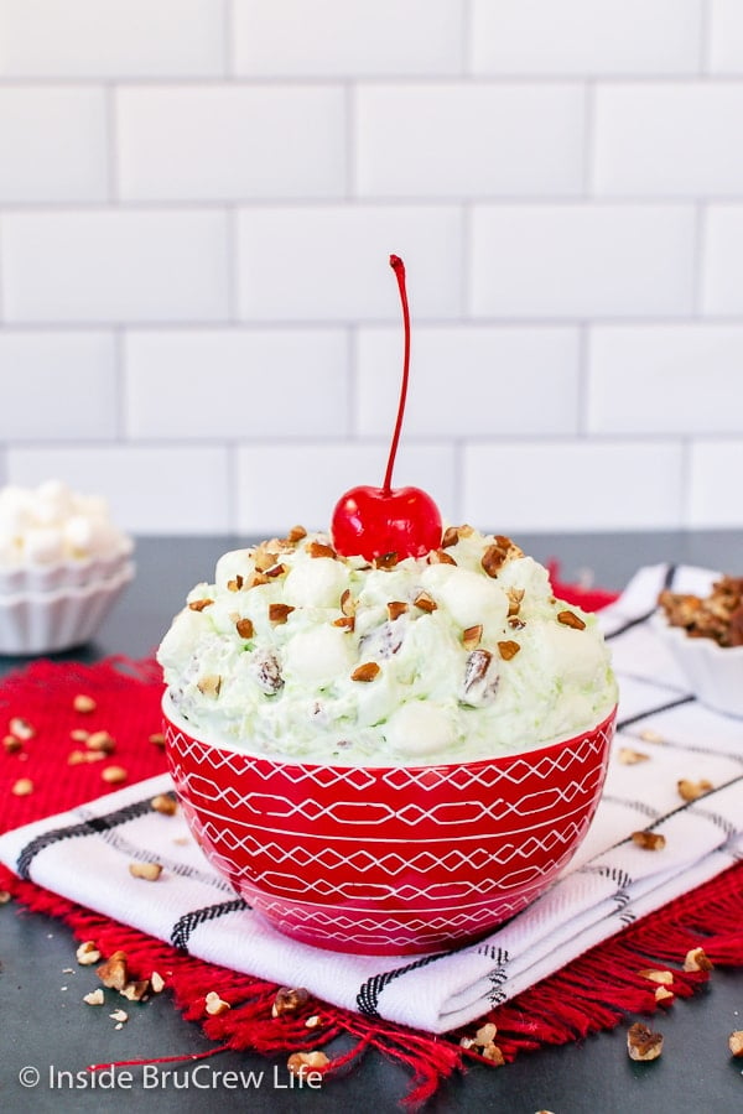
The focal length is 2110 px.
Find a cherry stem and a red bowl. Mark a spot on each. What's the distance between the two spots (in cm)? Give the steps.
Cherry stem: at (406, 371), depth ≈ 48.4 cm
Red bowl: at (390, 837), depth ≈ 44.7 cm
Difference across the image ≈ 10.2 cm
Depth difference = 48.4 - 44.7 = 3.7 cm
Distance = √(difference across the image² + depth difference²) = √(10.2² + 3.7²) = 10.9 cm
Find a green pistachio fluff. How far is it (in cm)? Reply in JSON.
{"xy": [384, 656], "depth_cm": 44.8}
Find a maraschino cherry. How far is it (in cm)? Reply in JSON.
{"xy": [388, 505], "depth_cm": 47.8}
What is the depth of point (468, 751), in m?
0.445
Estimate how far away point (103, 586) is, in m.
0.712
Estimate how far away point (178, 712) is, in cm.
47.0
